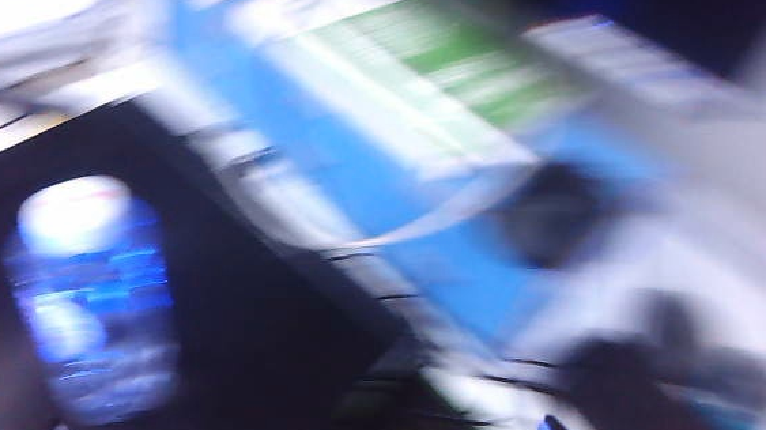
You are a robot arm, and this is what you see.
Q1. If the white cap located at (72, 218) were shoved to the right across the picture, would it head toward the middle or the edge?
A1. The middle

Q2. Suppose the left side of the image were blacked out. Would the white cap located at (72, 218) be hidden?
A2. Yes

